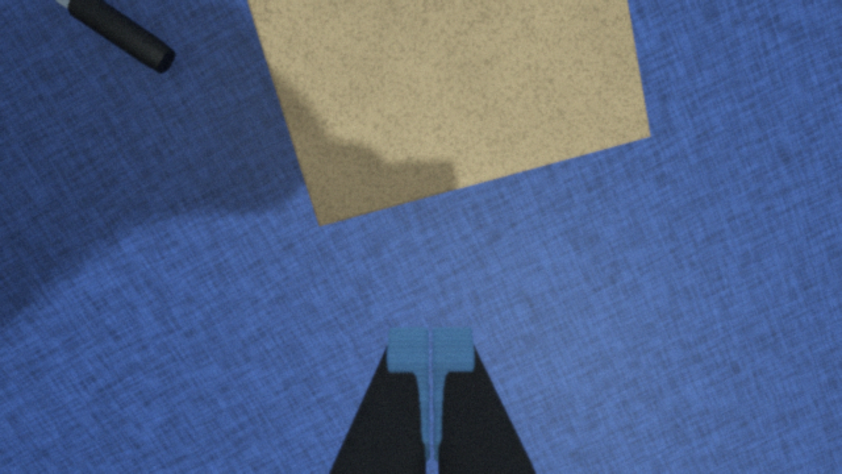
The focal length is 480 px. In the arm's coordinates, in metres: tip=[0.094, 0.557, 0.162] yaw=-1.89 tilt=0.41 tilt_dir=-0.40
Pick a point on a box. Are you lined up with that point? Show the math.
Box: at (445, 91)
Spot straight below the gripper: (421, 241)
Error right in the picture ~ 0.007 m
Error up in the picture ~ 0.059 m
Picture right, in the arm's axes = (cos(yaw), sin(yaw)) = (cos(-1.89), sin(-1.89)) = (-0.314, -0.949)
Picture up, in the arm's axes = (-sin(yaw), cos(yaw)) = (0.949, -0.314)
Move = error right * picture right + error up * picture up = 0.007 * (-0.314, -0.949) + 0.059 * (0.949, -0.314) = (0.054, -0.025) m
New position = tip + move = (0.094, 0.557) + (0.054, -0.025) = (0.148, 0.532) m
Length of the move = sqrt(0.054**2 + (-0.025)**2) = 0.060 m
Lined up (within 0.02 m)? 0.060 >= 0.02, so no
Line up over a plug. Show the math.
Plug: at (123, 32)
Spot straight below the gripper: (421, 241)
Error right in the picture ~ -0.115 m
Error up in the picture ~ 0.089 m
Picture right, in the arm's axes = (cos(yaw), sin(yaw)) = (cos(-1.89), sin(-1.89)) = (-0.314, -0.949)
Picture up, in the arm's axes = (-sin(yaw), cos(yaw)) = (0.949, -0.314)
Move = error right * picture right + error up * picture up = -0.115 * (-0.314, -0.949) + 0.089 * (0.949, -0.314) = (0.121, 0.081) m
New position = tip + move = (0.094, 0.557) + (0.121, 0.081) = (0.215, 0.638) m
Length of the move = sqrt(0.121**2 + 0.081**2) = 0.146 m
Lined up before moving (within 0.02 m)? 0.146 >= 0.02, so no
